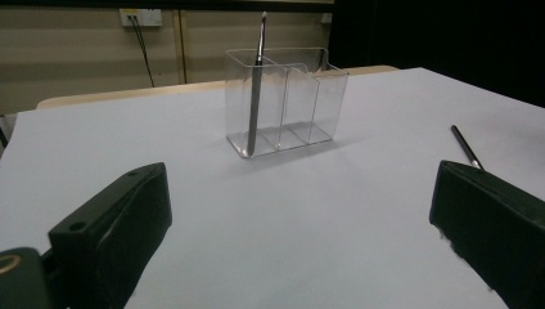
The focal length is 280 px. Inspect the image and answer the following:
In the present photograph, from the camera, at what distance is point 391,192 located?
10.82 inches

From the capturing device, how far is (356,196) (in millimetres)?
265

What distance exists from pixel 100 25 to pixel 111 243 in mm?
1456

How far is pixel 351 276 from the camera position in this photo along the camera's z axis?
0.632ft

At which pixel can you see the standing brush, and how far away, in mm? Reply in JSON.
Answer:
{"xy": [256, 83], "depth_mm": 257}

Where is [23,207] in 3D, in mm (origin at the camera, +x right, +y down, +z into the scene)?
(-197, 43, 220)

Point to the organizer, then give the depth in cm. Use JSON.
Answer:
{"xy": [283, 102], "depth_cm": 28.0}

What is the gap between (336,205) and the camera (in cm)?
25.2

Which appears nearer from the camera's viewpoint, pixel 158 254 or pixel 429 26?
pixel 158 254

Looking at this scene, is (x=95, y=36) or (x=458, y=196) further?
(x=95, y=36)

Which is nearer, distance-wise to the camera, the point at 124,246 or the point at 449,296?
the point at 124,246

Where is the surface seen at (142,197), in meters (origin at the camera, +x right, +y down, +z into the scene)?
(-0.034, 0.012, 0.073)

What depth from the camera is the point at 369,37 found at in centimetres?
150.6

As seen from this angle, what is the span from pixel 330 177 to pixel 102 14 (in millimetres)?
1342

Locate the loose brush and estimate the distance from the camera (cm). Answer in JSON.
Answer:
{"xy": [465, 147], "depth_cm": 35.7}

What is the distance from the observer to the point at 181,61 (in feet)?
4.775

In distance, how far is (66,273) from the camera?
0.186 feet

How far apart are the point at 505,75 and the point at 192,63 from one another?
1.380 m

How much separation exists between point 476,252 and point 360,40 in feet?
5.290

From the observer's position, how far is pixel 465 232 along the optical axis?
7.1 cm
